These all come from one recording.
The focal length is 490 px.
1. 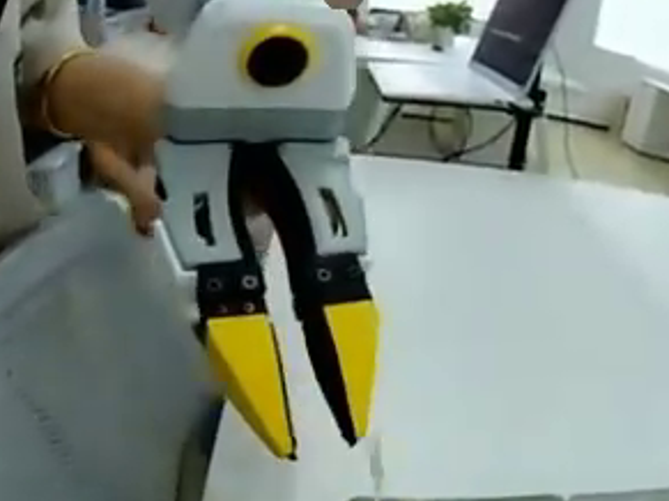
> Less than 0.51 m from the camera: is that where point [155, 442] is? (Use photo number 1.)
yep
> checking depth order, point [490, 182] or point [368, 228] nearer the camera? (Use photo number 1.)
point [368, 228]
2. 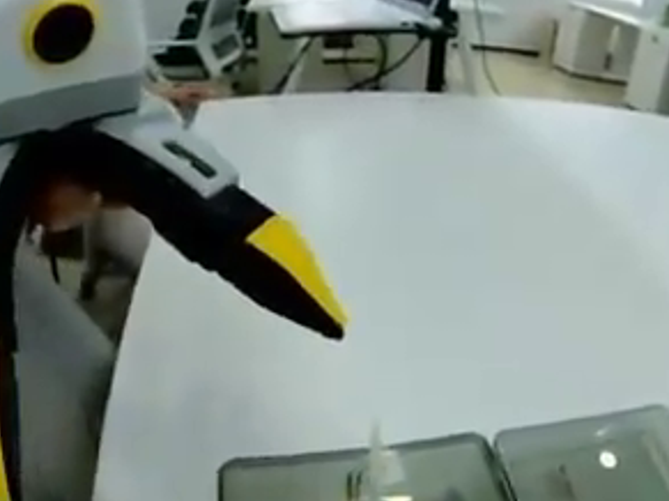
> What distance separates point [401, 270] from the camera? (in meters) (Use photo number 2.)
approx. 0.366 m
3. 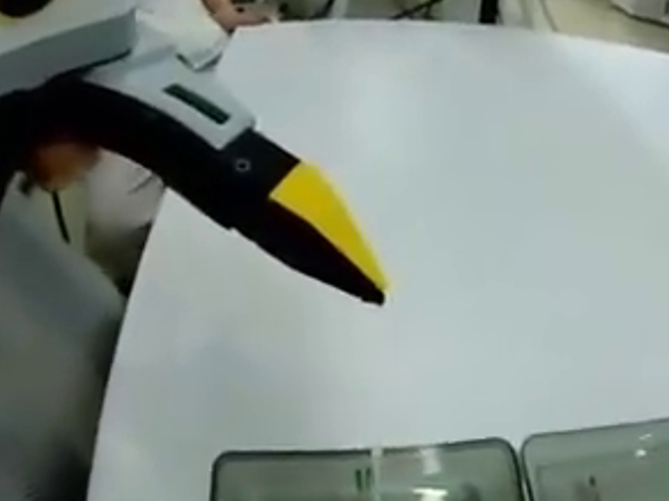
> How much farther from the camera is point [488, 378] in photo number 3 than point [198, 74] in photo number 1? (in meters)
0.071 m
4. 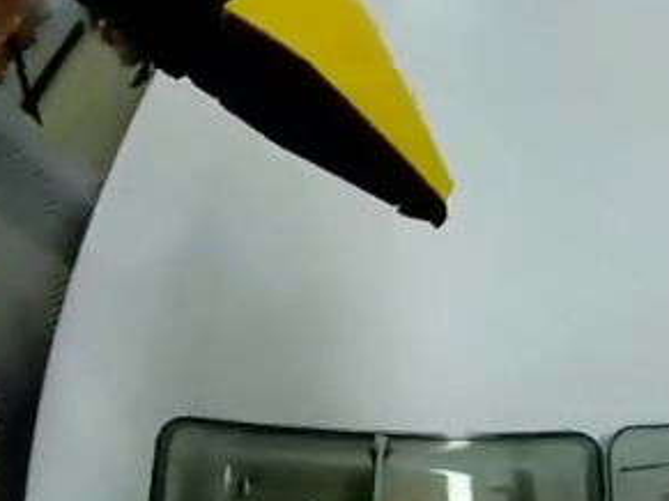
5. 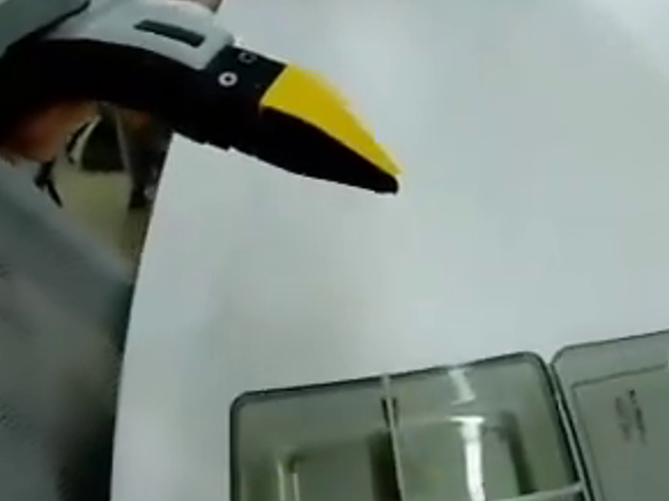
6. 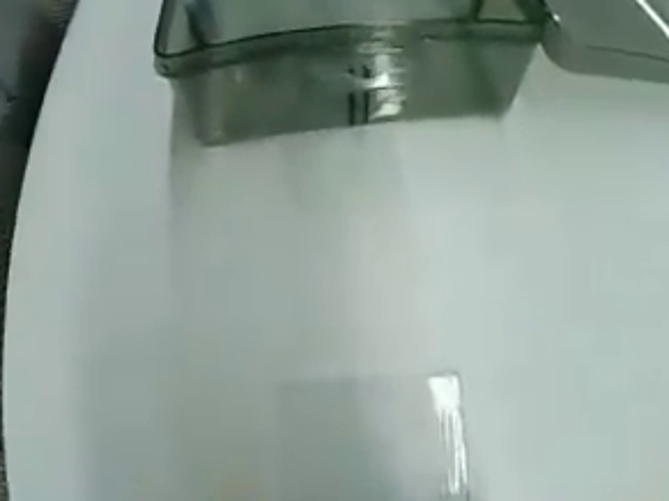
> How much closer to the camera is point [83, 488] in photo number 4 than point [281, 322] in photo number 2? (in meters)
0.172 m
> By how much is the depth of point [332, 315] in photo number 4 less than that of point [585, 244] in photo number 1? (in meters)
0.380 m
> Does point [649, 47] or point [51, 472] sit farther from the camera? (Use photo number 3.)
point [649, 47]
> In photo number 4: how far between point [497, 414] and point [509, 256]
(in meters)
approx. 0.066 m
